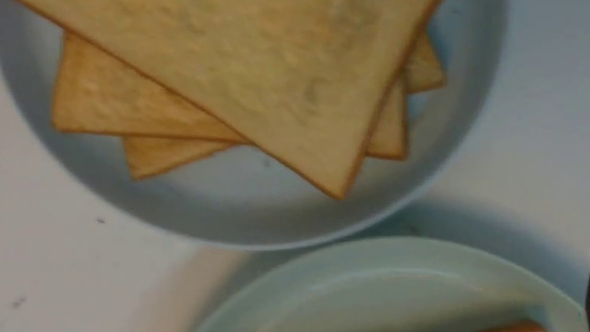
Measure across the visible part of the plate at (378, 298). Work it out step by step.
True size ≈ 11.9 cm
Edge pixels: (232, 297), (568, 297)
Apparent size = 568 - 232 = 336 px
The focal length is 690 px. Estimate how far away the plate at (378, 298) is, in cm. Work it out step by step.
Depth = focal length × true size / apparent size = 690 × 11.9 / 336 = 24.4 cm
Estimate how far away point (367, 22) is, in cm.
22.2
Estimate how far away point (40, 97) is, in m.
0.245
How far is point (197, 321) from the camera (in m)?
0.251
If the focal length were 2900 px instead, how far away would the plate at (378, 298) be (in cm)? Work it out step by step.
Depth = focal length × true size / apparent size = 2900 × 11.9 / 336 = 102.7 cm
